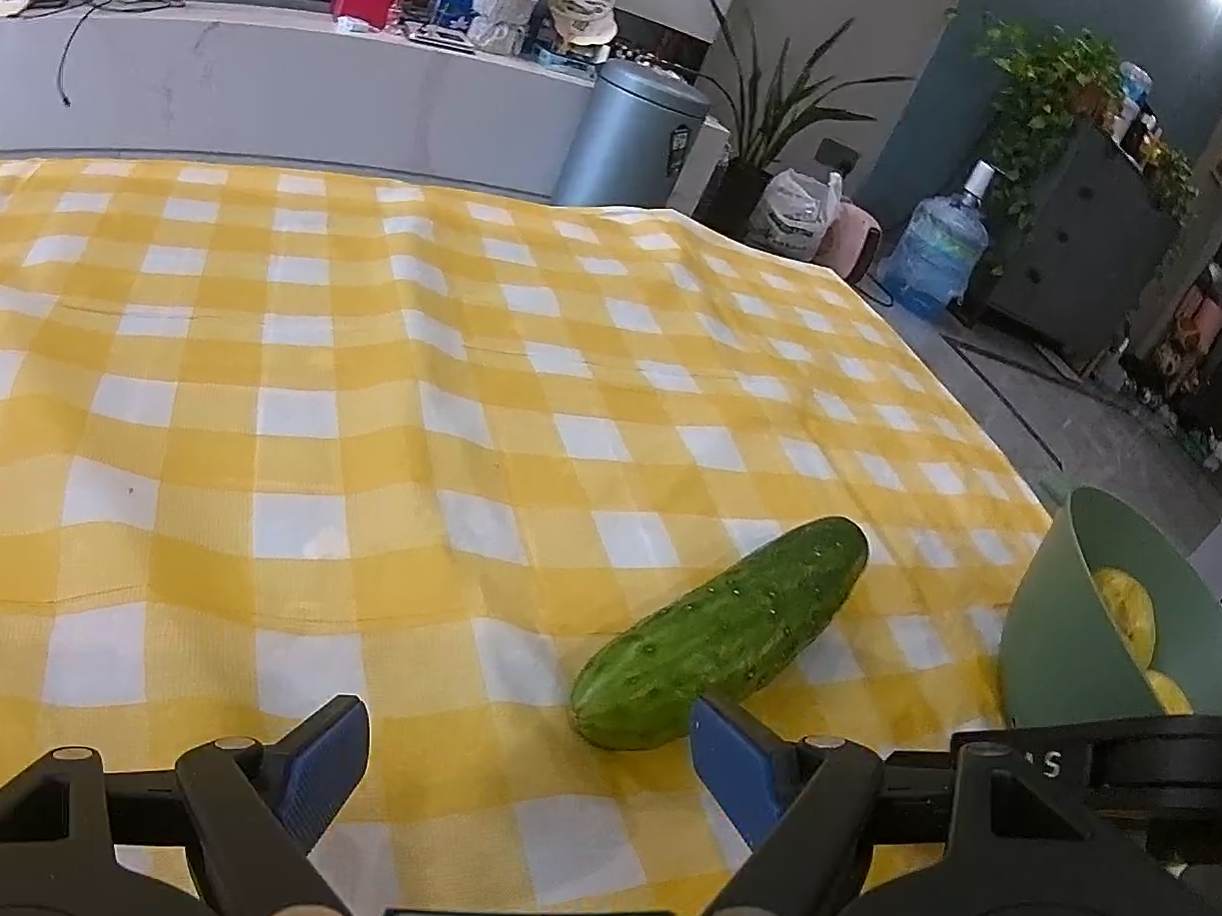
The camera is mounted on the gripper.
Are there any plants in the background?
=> Yes, there are leafy green plants in the background.
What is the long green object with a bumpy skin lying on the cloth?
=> A cucumber
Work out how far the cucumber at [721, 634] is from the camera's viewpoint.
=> The distance from the camera to the cucumber at [721, 634] comes out to 206 mm.
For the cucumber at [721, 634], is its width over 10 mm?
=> yes
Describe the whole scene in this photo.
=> A green cucumber lies on a yellow and white checked cloth, with the gripper's dark jaws and blue pads in front of it. A green container with yellow items inside is at the right. Behind the cloth are a cluttered counter, a bluish metal bin, potted plants, a large water bottle and a dark cabinet.
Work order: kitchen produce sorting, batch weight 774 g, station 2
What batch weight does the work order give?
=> 774 g
